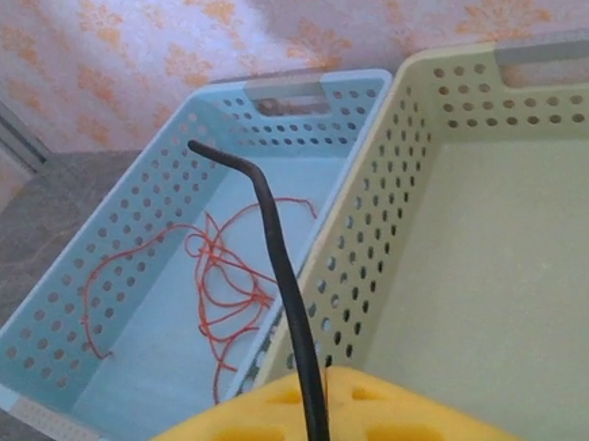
Check if point (438, 418) is closer to camera than point (366, 291). True or false?
True.

Check if point (408, 411) is closer to camera than point (94, 238). True or false?
True.

Check if point (435, 413) is closer to camera than point (65, 368). True or false?
True.

Work out how far point (507, 102) is from the camera's viewpoint. Measure in inches. A rough figure will do. Digits only.
14

